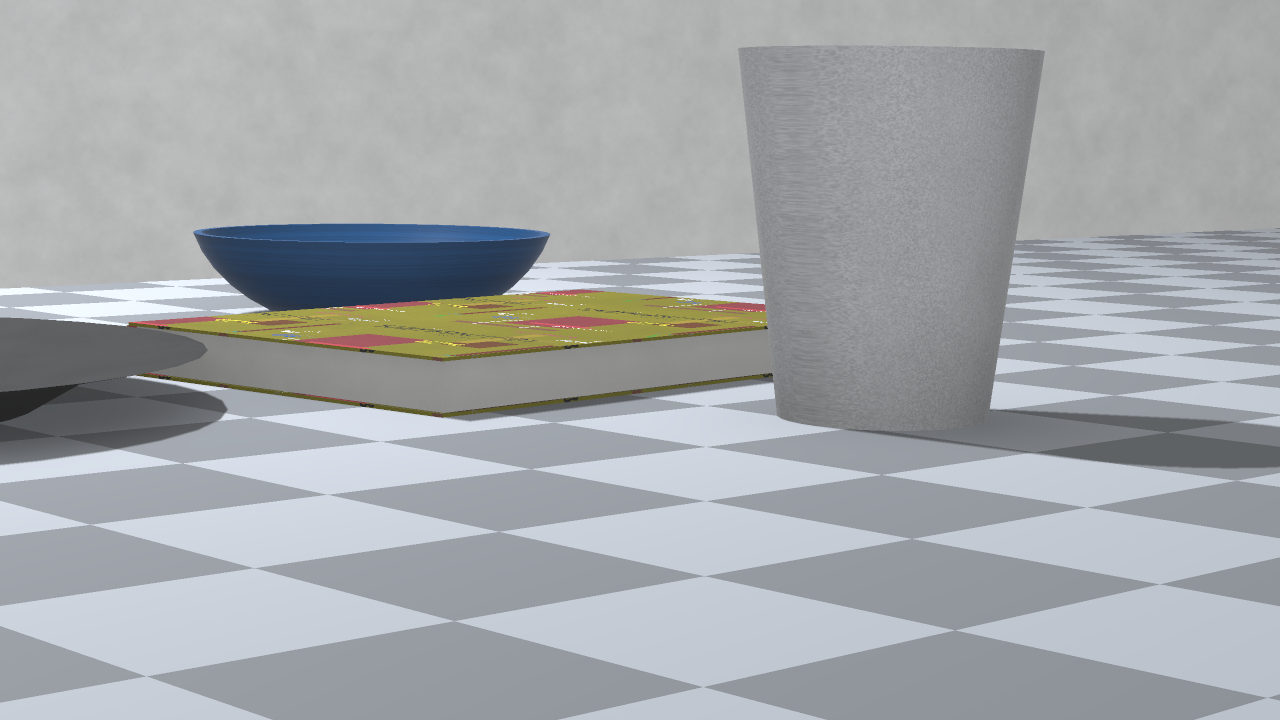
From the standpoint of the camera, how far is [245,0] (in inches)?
133.64

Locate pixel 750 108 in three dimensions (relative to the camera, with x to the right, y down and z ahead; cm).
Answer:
(2.9, -6.7, 62.3)

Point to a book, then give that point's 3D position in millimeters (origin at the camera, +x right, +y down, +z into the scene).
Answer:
(478, 350), at (-45, -3, 646)

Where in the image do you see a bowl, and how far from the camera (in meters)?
(368, 264), 0.851 meters

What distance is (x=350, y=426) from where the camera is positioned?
0.609 meters

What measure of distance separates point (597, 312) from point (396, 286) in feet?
0.383

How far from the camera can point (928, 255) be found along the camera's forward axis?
0.603 meters

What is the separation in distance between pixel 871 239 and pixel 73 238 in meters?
2.886

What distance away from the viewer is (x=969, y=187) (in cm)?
60.3

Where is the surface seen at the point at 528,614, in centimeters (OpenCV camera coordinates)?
(-1.8, 4.2, 38.5)

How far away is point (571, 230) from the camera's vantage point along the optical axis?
3.594m

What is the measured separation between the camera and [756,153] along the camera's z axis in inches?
24.54

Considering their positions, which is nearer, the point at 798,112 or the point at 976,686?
the point at 976,686

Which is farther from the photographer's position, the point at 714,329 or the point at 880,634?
the point at 714,329

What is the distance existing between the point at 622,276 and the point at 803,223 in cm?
56.2

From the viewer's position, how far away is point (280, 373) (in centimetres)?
67.4

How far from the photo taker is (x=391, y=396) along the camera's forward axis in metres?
0.643

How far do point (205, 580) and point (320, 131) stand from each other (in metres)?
3.090

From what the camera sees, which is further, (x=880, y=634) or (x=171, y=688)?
(x=880, y=634)
